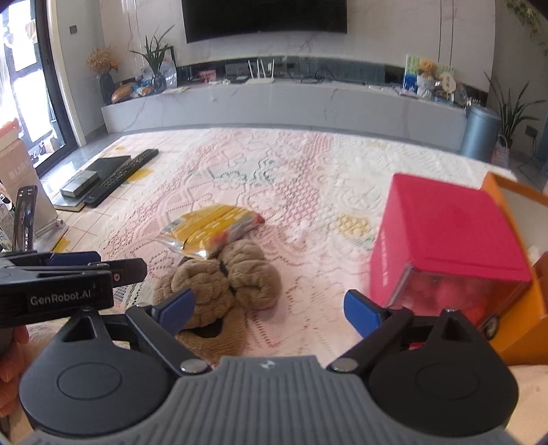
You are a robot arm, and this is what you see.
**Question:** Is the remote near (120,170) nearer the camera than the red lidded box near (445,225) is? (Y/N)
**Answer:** N

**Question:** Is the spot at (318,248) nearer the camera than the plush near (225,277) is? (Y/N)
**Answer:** N

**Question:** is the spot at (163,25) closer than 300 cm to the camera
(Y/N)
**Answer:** Y

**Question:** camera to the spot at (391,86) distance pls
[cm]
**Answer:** Approximately 149 cm

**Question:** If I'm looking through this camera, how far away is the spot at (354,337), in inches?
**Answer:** Approximately 9 in

